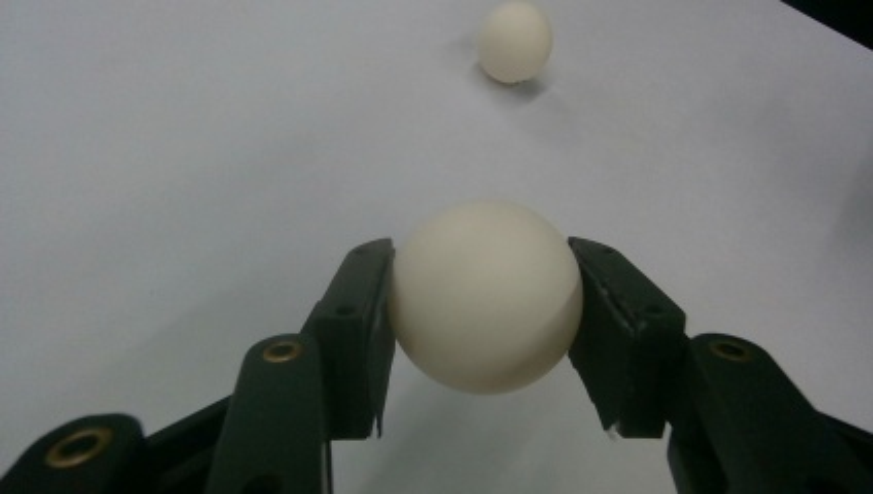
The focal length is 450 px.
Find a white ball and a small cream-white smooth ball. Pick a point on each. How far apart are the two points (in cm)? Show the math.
White ball: at (486, 280), depth ~ 7.1 cm
Small cream-white smooth ball: at (517, 27), depth ~ 22.0 cm
Difference across the image ~ 11.8 cm
Depth difference = 22.0 - 7.1 = 14.9 cm
Total distance = sqrt(difference across the image**2 + depth difference**2) = sqrt(11.8**2 + 14.9**2) = 19.0 cm
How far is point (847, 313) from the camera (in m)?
0.21
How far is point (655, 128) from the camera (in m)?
0.26
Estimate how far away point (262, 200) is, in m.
0.18
